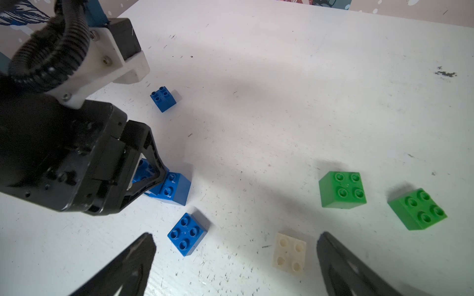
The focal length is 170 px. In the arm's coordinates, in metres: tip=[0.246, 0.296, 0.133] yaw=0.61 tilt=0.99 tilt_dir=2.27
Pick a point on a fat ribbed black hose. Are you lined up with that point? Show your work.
Fat ribbed black hose: at (39, 67)
Where the gripper would land if lowered vertically: (250, 244)
Error right in the image ≈ -0.087 m
Error up in the image ≈ 0.067 m
Image right, in the arm's axes = (cos(yaw), sin(yaw)) = (cos(0.61), sin(0.61)) = (0.820, 0.573)
Image up, in the arm's axes = (-sin(yaw), cos(yaw)) = (-0.573, 0.820)
Move = error right × image right + error up × image up = -0.087 × (0.820, 0.573) + 0.067 × (-0.573, 0.820) = (-0.110, 0.005) m
Target = tip + move = (0.246, 0.296) + (-0.110, 0.005) = (0.136, 0.301) m
Length of the move = √((-0.110)² + 0.005²) = 0.110 m
Lined up (within 0.02 m)? 0.110 ≥ 0.02, so no
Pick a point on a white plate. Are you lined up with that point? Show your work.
White plate: at (113, 58)
Where the gripper would land if lowered vertically: (250, 244)
Error right in the image ≈ -0.101 m
Error up in the image ≈ 0.126 m
Image right, in the arm's axes = (cos(yaw), sin(yaw)) = (cos(0.61), sin(0.61)) = (0.820, 0.573)
Image up, in the arm's axes = (-sin(yaw), cos(yaw)) = (-0.573, 0.820)
Move = error right × image right + error up × image up = -0.101 × (0.820, 0.573) + 0.126 × (-0.573, 0.820) = (-0.155, 0.045) m
Target = tip + move = (0.246, 0.296) + (-0.155, 0.045) = (0.091, 0.341) m
Length of the move = √((-0.155)² + 0.045²) = 0.161 m
Lined up (within 0.02 m)? 0.161 ≥ 0.02, so no
